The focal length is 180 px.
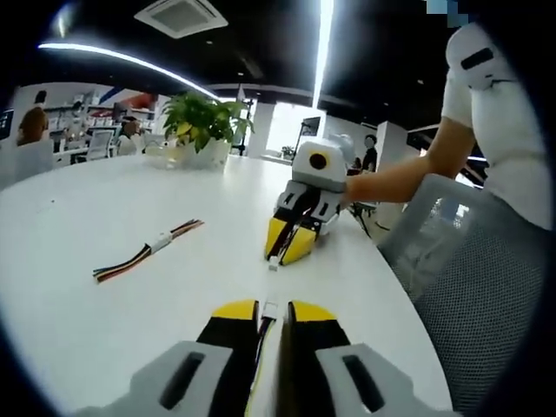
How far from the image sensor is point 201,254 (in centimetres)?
17.3

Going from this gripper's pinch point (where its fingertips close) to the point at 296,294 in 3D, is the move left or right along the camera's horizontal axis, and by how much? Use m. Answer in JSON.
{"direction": "right", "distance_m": 0.021}

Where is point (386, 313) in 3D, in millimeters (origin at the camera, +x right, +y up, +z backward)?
(106, -93, -134)

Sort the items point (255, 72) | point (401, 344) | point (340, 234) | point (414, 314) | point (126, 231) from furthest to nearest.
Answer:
point (255, 72), point (340, 234), point (126, 231), point (414, 314), point (401, 344)

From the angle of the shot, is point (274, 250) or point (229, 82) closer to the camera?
point (274, 250)

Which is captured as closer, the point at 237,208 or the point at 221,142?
the point at 237,208

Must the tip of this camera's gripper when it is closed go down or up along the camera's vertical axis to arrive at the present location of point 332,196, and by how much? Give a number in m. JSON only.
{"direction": "up", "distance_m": 0.077}

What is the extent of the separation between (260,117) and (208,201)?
5799 millimetres

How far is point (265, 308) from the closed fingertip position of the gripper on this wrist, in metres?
0.02

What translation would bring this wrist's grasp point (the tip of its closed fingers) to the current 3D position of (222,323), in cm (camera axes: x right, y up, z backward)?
(-2.3, -0.2, 4.9)

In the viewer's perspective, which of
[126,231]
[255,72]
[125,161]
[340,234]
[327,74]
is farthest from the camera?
[255,72]

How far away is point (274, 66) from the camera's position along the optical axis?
3.29m

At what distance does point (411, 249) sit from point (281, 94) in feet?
19.87

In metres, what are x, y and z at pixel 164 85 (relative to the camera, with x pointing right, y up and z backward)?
(-3.638, 4.279, -4.031)

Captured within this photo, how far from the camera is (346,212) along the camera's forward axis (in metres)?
0.47

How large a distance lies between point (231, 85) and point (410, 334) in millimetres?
6334

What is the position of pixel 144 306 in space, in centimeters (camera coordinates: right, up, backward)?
(-9.3, -6.4, -9.4)

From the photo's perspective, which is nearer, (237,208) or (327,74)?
(237,208)

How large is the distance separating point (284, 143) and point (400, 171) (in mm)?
5402

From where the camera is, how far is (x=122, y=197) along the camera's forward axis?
0.25 m

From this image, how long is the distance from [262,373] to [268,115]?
19.919ft

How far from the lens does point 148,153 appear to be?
0.57m

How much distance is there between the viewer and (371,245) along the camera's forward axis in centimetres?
28.7

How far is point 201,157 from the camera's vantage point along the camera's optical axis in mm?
640

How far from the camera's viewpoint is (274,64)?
10.480 feet

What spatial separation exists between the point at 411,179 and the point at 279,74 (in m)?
4.88

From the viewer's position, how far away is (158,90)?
13.732 ft
